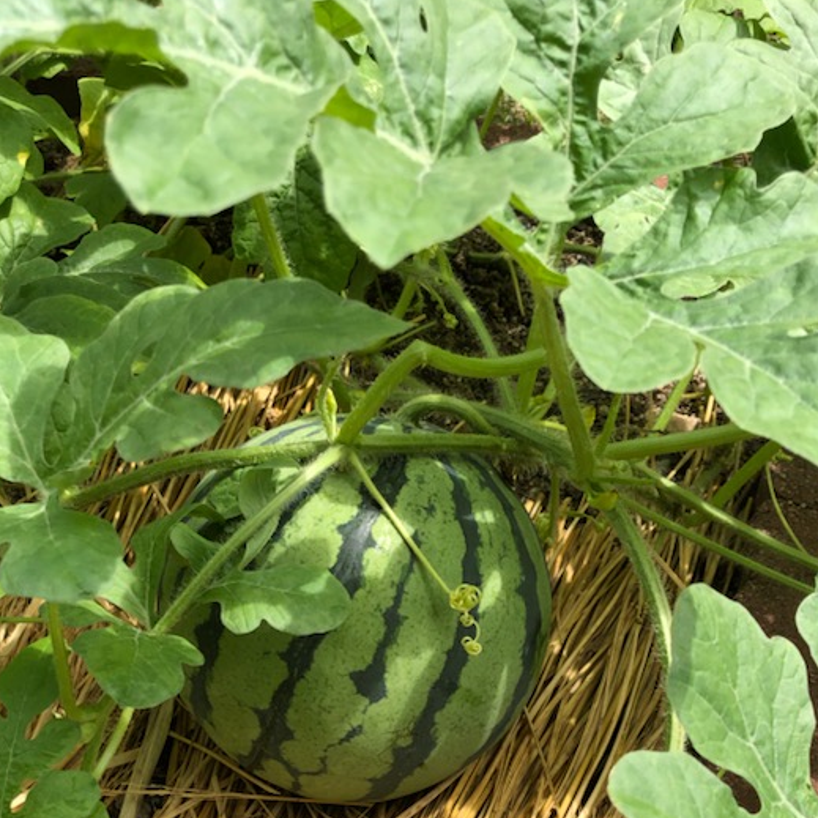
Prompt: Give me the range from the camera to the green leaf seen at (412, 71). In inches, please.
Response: 31.3 inches

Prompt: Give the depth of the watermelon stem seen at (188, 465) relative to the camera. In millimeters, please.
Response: 948 millimeters

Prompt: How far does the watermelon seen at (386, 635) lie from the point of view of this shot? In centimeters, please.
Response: 100.6 centimeters

